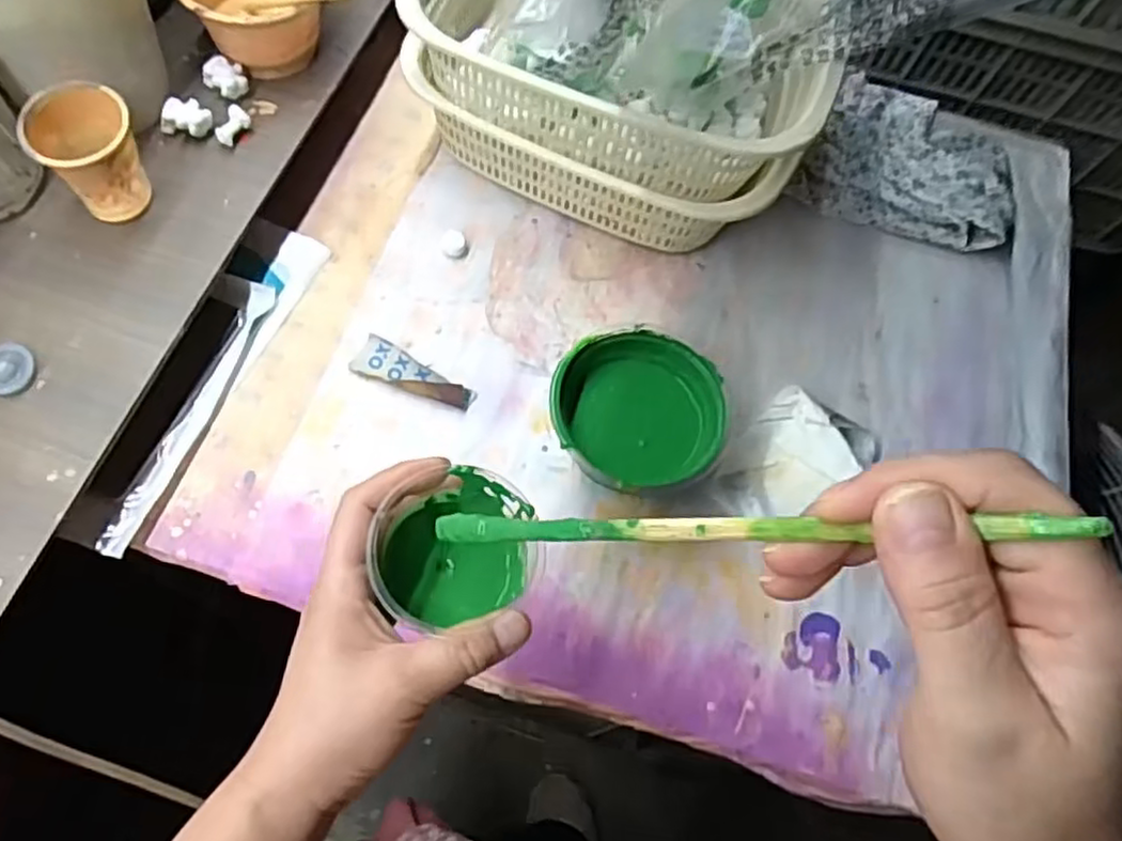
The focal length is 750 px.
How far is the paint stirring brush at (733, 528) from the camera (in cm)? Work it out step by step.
Opposite edges: (436, 528), (1114, 528)
Real size across the view ~ 19.7 cm
Size in the image = 1114 - 436 = 678 px
Distance = focal length * real size / size in the image = 750 * 19.7 / 678 = 21.8 cm
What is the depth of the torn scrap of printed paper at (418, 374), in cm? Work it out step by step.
Opposite edges: (359, 351), (471, 402)
Real size across the view ~ 9.0 cm
Size in the image = sqrt((471 - 359)**2 + (402 - 351)**2) = 123 px
Distance = focal length * real size / size in the image = 750 * 9.0 / 123 = 54.9 cm
